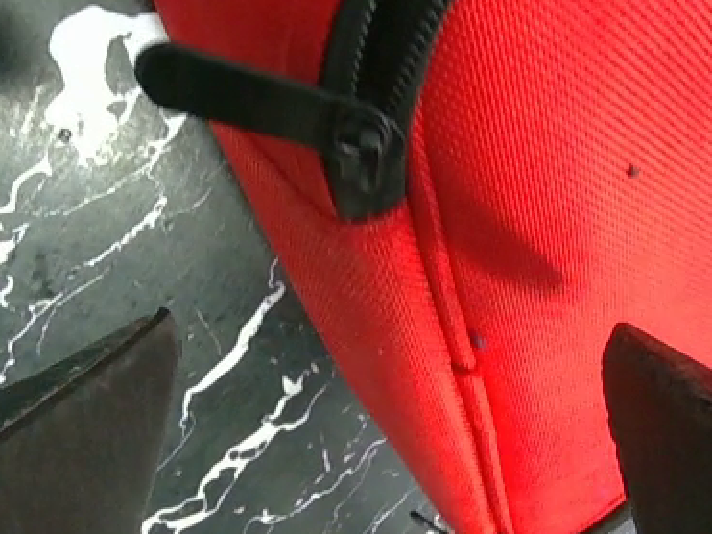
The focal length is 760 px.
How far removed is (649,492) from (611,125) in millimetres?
60

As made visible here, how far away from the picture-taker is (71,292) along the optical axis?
209 mm

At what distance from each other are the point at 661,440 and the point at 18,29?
0.483ft

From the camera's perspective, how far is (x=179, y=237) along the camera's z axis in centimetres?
21.7

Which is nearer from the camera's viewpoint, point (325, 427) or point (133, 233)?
point (133, 233)

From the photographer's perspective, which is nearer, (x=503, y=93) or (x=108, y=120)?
(x=503, y=93)

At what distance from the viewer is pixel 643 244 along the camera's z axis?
15.1 cm

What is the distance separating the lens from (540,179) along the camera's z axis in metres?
0.125

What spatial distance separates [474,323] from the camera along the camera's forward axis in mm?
152

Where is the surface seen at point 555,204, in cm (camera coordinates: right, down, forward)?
(3.5, -1.1, 13.1)

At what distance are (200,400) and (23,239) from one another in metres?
0.096

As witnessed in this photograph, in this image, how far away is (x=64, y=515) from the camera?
10.2 cm

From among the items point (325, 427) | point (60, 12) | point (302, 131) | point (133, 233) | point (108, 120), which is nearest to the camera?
point (302, 131)

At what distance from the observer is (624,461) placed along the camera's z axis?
0.419 feet

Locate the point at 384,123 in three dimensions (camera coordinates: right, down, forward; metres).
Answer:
(0.004, -0.020, 0.103)

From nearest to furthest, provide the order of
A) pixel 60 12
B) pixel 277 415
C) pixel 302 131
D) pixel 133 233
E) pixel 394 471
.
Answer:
pixel 302 131
pixel 60 12
pixel 133 233
pixel 277 415
pixel 394 471

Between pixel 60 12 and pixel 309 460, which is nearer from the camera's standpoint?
pixel 60 12

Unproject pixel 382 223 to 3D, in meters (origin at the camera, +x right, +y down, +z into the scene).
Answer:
(0.005, -0.007, 0.123)

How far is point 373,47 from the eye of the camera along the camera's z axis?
9.7 cm

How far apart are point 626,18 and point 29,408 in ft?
0.332

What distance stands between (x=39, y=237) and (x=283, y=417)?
13.3 cm

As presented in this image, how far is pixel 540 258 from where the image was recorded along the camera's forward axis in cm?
14.1

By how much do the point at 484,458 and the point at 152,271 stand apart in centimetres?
10.6
